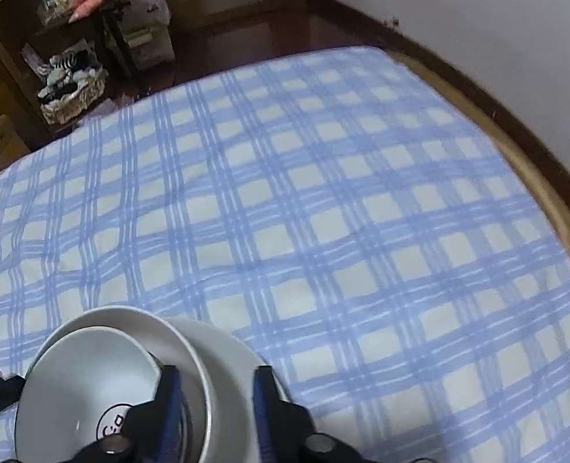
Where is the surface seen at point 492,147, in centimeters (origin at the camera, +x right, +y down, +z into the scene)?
(24.9, -10.7, 36.2)

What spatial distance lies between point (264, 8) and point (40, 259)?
80.32 inches

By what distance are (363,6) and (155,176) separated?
166.0 centimetres

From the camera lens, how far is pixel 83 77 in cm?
111.4

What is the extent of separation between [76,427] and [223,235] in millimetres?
194

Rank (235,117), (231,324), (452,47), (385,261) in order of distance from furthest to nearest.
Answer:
(452,47) → (235,117) → (385,261) → (231,324)

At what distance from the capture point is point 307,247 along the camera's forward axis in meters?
0.290

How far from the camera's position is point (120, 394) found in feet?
0.603

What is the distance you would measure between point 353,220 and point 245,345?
14.1cm

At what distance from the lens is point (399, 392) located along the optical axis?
0.701ft

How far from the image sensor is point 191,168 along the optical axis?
36.5cm

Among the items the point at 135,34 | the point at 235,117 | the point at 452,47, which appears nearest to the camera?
the point at 235,117

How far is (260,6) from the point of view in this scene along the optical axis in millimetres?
1800

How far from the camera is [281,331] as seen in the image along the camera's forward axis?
248 mm

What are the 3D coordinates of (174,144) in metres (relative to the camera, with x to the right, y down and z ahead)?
(-0.125, -0.105, 0.393)

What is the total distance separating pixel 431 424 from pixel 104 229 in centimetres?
33.6

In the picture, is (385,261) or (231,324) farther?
(385,261)

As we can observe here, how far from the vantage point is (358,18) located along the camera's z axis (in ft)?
5.115

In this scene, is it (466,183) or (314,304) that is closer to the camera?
(314,304)

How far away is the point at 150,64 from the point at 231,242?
1.506 m

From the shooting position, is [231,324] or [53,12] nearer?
[231,324]

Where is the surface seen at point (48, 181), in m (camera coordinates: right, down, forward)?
(-0.306, -0.078, 0.391)

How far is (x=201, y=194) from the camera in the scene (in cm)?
33.5
